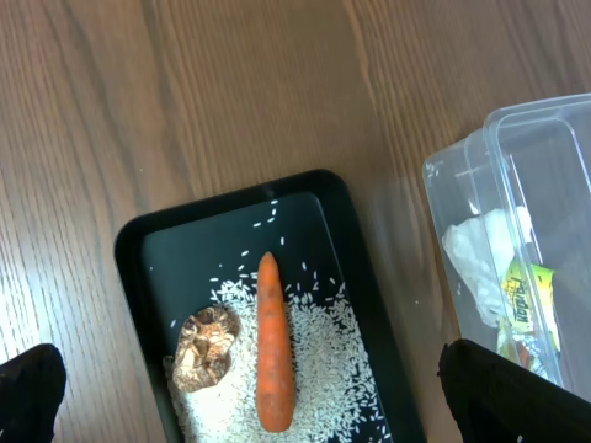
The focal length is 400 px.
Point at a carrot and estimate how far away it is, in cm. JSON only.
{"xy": [273, 361], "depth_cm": 30.8}
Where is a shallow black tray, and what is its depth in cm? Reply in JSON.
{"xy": [181, 245], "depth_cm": 32.4}
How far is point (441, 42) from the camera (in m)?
0.411
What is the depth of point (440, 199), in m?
0.373
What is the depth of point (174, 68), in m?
0.342
